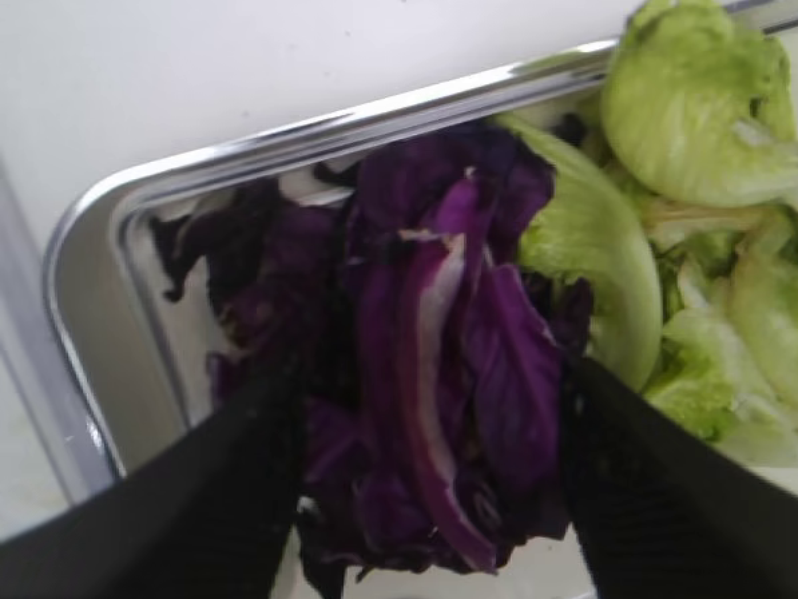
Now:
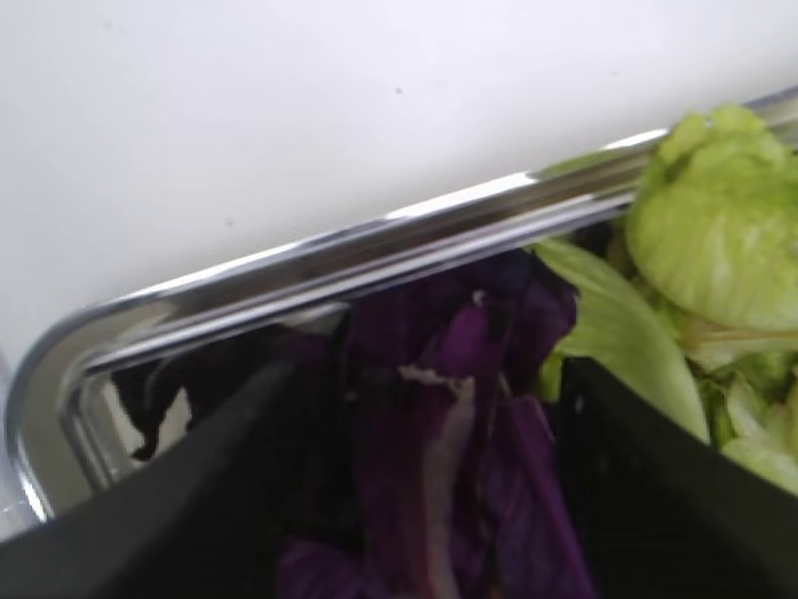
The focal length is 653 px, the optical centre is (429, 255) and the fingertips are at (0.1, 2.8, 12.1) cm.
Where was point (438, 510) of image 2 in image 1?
[428, 350]
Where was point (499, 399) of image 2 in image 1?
[483, 264]
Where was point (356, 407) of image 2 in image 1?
[358, 268]
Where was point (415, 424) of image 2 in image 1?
[412, 276]
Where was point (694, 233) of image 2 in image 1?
[657, 104]
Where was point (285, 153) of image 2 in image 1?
[295, 48]
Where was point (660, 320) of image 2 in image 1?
[625, 200]
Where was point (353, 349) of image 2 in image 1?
[357, 219]
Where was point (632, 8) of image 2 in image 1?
out of view
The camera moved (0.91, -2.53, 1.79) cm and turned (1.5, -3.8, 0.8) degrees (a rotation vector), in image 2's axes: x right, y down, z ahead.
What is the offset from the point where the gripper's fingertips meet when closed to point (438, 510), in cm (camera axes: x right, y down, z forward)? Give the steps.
Match in image 1: (428, 350)
Lens distortion: small
Without the rotation = (428, 350) rotated by (-1.5, 3.8, -0.8) degrees = (473, 367)
Disparity in y = 367 - 510 = -143 px
Pixels from centre = 367 - 255 = 112 px
Depth = (focal length * move down - pixels from centre * move ahead) / disparity = (653 * (-2.53) - 112 * 1.79) / (-143) = (-1652.09 - 200.48) / (-143) = -1852.57 / (-143) = 13.0 cm
Right of the camera = (x - centre x) * depth / focal length = (438 - 429) * 13.0 / 653 = 0.2 cm
Down from the camera = (y - centre y) * depth / focal length = (510 - 255) * 13.0 / 653 = 5.1 cm
From the fingertips = (right, down, depth) - fingertips = (0.2, 5.1, 13.0) - (0.1, 2.8, 12.1) = (0.1, 2.3, 0.9) cm
Is that point where the fingertips would close? no
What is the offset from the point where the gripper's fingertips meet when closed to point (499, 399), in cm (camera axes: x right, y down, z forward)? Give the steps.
Match in image 1: (483, 264)
Lens distortion: small
Without the rotation = (483, 264) rotated by (-1.5, 3.8, -0.8) degrees = (527, 280)
Disparity in y = 280 - 399 = -119 px
Pixels from centre = 280 - 255 = 25 px
Depth = (focal length * move down - pixels from centre * move ahead) / disparity = (653 * (-2.53) - 25 * 1.79) / (-119) = (-1652.09 - 44.75) / (-119) = -1696.84 / (-119) = 14.3 cm
Right of the camera = (x - centre x) * depth / focal length = (499 - 429) * 14.3 / 653 = 1.5 cm
Down from the camera = (y - centre y) * depth / focal length = (399 - 255) * 14.3 / 653 = 3.2 cm
From the fingertips = (right, down, depth) - fingertips = (1.5, 3.2, 14.3) - (0.1, 2.8, 12.1) = (1.4, 0.4, 2.2) cm
Is that point where the fingertips would close? no
